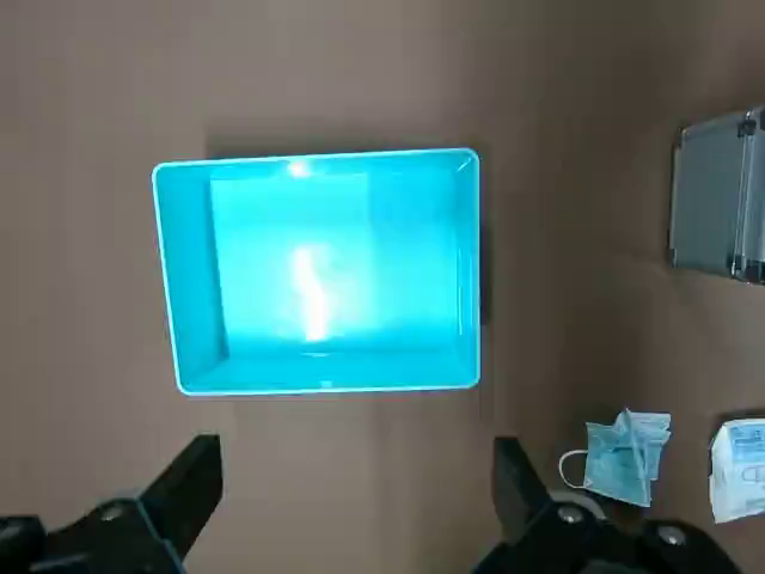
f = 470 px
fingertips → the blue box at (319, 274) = 16.7 inches
